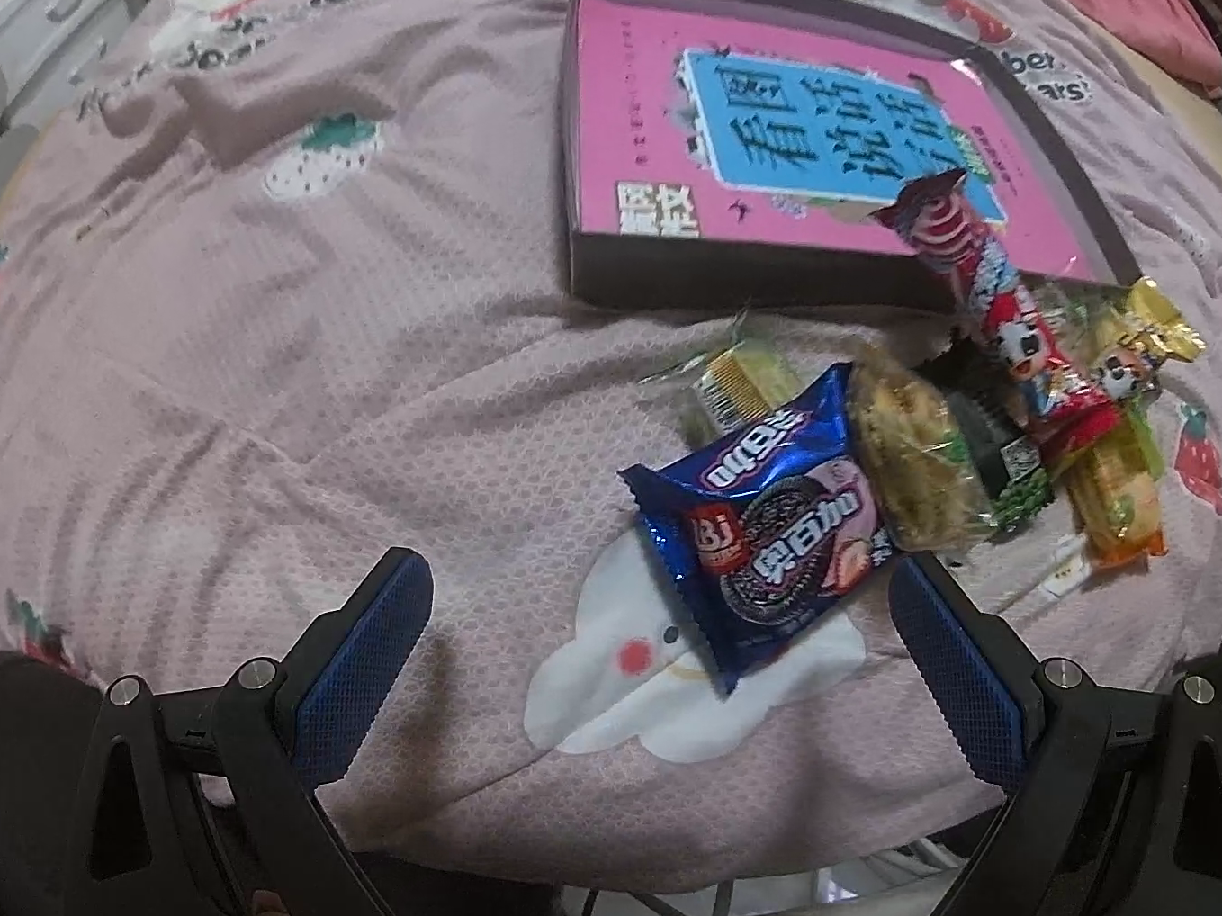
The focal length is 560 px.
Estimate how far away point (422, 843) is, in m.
0.111
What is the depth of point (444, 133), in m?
0.212
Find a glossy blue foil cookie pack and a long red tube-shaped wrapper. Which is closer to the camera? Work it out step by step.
Glossy blue foil cookie pack: pixel (765, 528), depth: about 13.8 cm
Long red tube-shaped wrapper: pixel (929, 216), depth: about 16.3 cm
Compare the depths: 13.8 < 16.3
Closer: glossy blue foil cookie pack
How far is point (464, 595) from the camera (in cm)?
14.0
